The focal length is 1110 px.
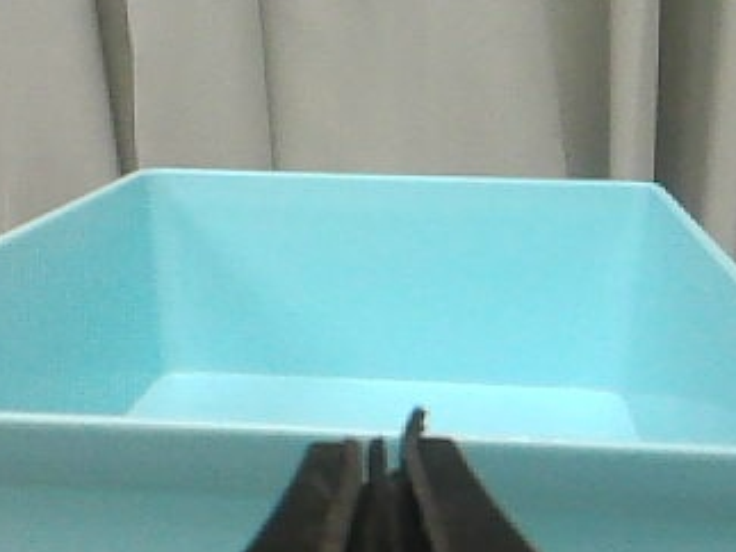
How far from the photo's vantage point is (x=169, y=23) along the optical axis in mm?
662

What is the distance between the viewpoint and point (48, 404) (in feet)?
1.345

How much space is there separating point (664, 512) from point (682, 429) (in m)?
0.180

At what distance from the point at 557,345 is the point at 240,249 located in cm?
15.5

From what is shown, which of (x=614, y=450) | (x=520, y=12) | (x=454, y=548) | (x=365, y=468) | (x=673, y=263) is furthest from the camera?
(x=520, y=12)

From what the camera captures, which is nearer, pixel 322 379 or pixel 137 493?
pixel 137 493

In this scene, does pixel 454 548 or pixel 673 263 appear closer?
pixel 454 548

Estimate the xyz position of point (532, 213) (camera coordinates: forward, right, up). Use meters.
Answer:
(0.506, 0.075, 0.029)

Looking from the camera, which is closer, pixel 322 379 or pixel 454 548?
pixel 454 548

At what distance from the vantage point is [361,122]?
698 mm

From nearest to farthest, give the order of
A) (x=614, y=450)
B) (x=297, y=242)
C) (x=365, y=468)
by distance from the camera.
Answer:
(x=365, y=468)
(x=614, y=450)
(x=297, y=242)

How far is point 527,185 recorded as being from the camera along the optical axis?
19.87 inches

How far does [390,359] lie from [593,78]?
0.867 ft

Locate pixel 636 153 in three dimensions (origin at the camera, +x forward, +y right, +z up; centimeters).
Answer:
(69.2, 16.7, 7.6)

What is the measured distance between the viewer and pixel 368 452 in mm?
121

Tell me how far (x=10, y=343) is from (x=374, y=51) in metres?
0.371

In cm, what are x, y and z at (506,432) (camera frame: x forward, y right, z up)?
(47.4, 5.9, -6.6)

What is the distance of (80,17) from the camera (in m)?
0.667

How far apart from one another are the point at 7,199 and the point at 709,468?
0.581m

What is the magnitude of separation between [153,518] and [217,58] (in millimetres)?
485

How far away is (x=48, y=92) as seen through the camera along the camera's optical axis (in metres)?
0.676

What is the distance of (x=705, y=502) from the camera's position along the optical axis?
0.204m

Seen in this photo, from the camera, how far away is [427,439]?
0.393 feet
